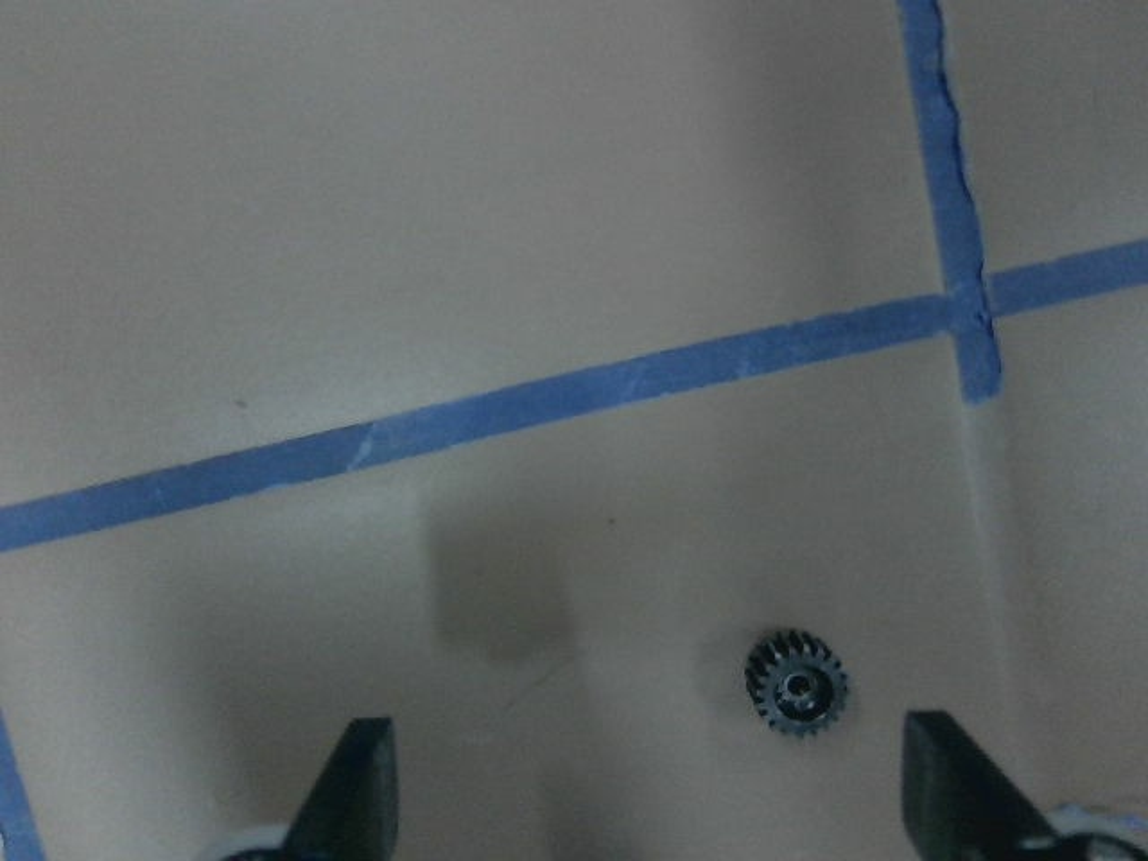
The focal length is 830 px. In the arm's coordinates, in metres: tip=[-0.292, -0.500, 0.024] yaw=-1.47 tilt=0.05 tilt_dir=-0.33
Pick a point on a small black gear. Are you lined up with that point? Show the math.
Small black gear: at (795, 680)
Spot straight below the gripper: (630, 671)
Error right in the image ≈ 0.038 m
Error up in the image ≈ -0.002 m
Image right, in the arm's axes = (cos(yaw), sin(yaw)) = (cos(-1.47), sin(-1.47)) = (0.101, -0.995)
Image up, in the arm's axes = (-sin(yaw), cos(yaw)) = (0.995, 0.101)
Move = error right × image right + error up × image up = 0.038 × (0.101, -0.995) + (-0.002) × (0.995, 0.101) = (0.002, -0.038) m
Target = tip + move = (-0.292, -0.500) + (0.002, -0.038) = (-0.290, -0.538) m
Length of the move = √(0.002² + (-0.038)²) = 0.038 m
Lined up (within 0.02 m)? 0.038 ≥ 0.02, so no
